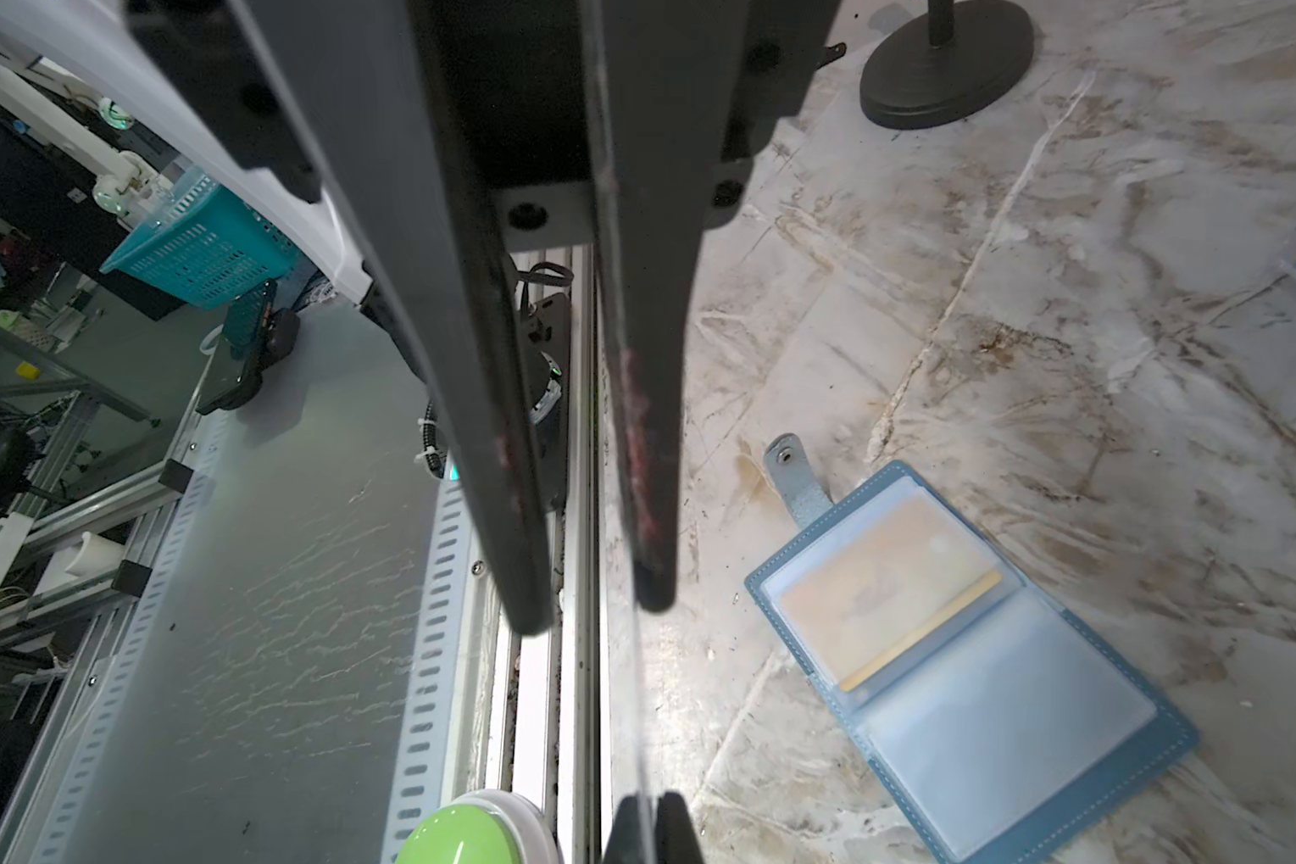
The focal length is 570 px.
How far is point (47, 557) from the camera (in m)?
0.657
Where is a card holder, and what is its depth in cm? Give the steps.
Pixel: (1005, 725)
Edge pixels: (855, 743), (1052, 599)
Size in pixels = sqrt((1052 - 855)^2 + (743 - 599)^2) = 244 px
Physical size ≈ 10.0 cm
Depth = focal length * physical size / size in pixels = 570 * 10.0 / 244 = 23.4 cm
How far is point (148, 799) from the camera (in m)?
0.430
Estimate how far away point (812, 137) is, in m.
0.456
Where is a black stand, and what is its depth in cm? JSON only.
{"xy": [948, 64], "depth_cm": 40.4}
